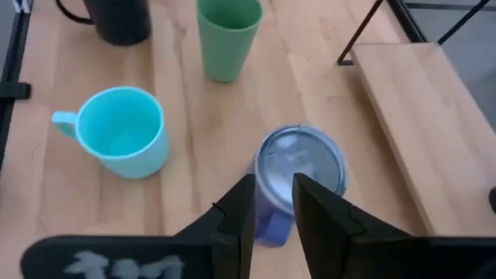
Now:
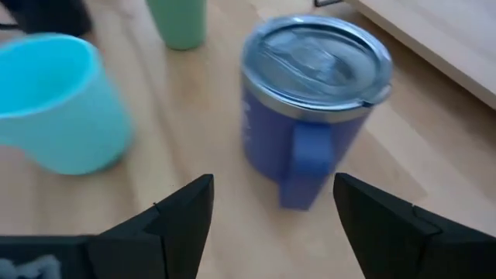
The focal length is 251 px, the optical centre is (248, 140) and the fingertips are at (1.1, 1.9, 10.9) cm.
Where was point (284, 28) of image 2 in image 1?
[292, 131]
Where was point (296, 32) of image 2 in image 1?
[298, 137]
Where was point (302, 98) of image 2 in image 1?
[281, 198]
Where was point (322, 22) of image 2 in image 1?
[319, 136]
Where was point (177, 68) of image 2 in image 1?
[210, 98]
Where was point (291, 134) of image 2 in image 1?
[271, 213]
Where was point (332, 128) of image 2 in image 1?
[290, 219]
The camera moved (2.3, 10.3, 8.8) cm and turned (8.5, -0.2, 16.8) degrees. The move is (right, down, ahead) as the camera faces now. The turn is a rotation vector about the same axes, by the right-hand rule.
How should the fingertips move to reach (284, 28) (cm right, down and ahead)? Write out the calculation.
In image 1: (292, 131)
Lens distortion: small
With the camera's turn undone = (292, 131) rotated by (-8.5, 0.2, -16.8) degrees = (294, 155)
Shift in y = 155 - 28 = 127 px
Pixels from centre = 155 - 140 = 15 px
Depth = (focal length · move down - pixels from centre · move ahead) / shift = (251 · 10.3 - 15 · 8.8) / 127 = (2585.3 - 132) / 127 = 2453.3 / 127 = 19.3 cm
Right of the camera = (x - centre x) · depth / focal length = (284 - 248) · 19.3 / 251 = 2.8 cm
Down from the camera = (y - centre y) · depth / focal length = (28 - 140) · 19.3 / 251 = -8.6 cm
From the fingertips = (right, down, depth) - fingertips = (2.8, -8.6, 19.3) - (1.1, 1.9, 10.9) = (1.7, -10.5, 8.4) cm
Between the fingers? no
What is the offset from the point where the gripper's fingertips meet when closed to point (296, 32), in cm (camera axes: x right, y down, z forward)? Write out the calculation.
In image 1: (298, 137)
Lens distortion: small
With the camera's turn undone = (298, 137) rotated by (-8.5, 0.2, -16.8) degrees = (302, 159)
Shift in y = 159 - 32 = 127 px
Pixels from centre = 159 - 140 = 19 px
Depth = (focal length · move down - pixels from centre · move ahead) / shift = (251 · 10.3 - 19 · 8.8) / 127 = (2585.3 - 167.2) / 127 = 2418.1 / 127 = 19.0 cm
Right of the camera = (x - centre x) · depth / focal length = (296 - 248) · 19.0 / 251 = 3.6 cm
Down from the camera = (y - centre y) · depth / focal length = (32 - 140) · 19.0 / 251 = -8.2 cm
From the fingertips = (right, down, depth) - fingertips = (3.6, -8.2, 19.0) - (1.1, 1.9, 10.9) = (2.5, -10.1, 8.1) cm
Between the fingers? no
